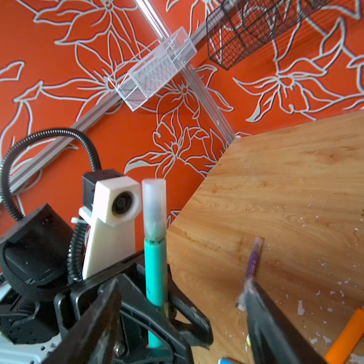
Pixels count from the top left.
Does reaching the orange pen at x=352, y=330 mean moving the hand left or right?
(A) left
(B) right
B
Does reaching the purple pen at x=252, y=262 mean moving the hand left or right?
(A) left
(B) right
B
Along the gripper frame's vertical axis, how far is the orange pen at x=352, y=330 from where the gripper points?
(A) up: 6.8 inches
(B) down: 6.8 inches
B
